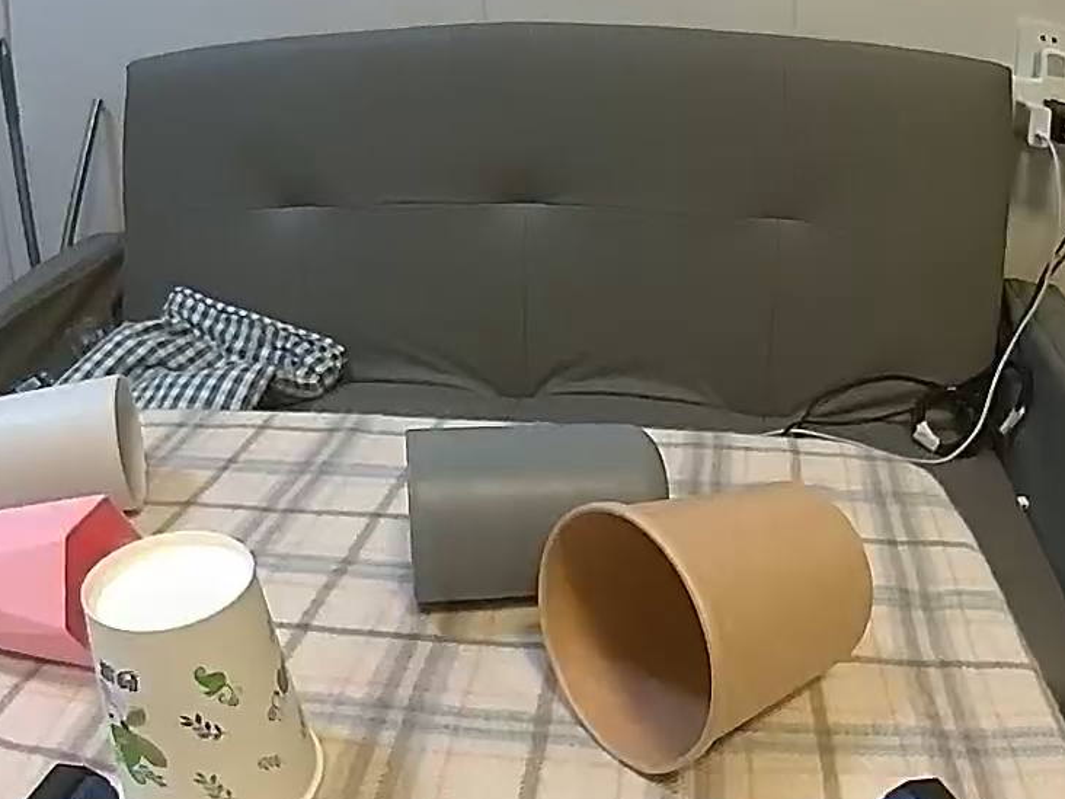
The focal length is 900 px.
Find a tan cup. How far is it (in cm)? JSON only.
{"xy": [780, 561], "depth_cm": 26.7}
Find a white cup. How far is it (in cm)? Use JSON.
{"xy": [214, 745], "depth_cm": 23.9}
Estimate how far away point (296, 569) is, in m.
0.392
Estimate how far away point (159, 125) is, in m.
1.063
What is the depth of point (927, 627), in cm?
34.4
